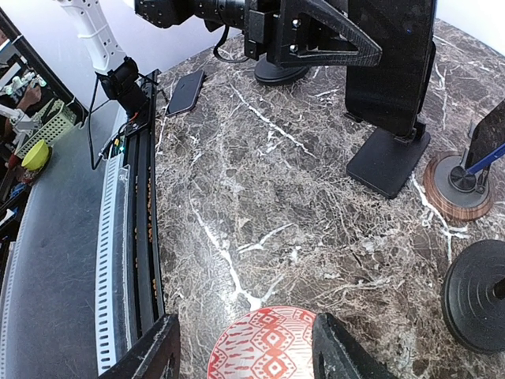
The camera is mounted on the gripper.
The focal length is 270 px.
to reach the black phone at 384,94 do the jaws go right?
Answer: yes
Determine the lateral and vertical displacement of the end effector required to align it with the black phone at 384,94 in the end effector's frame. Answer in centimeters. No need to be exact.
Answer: Go 12 centimeters to the right and 7 centimeters up.
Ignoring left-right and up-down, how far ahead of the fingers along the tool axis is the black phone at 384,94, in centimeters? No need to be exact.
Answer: Close to 16 centimeters.
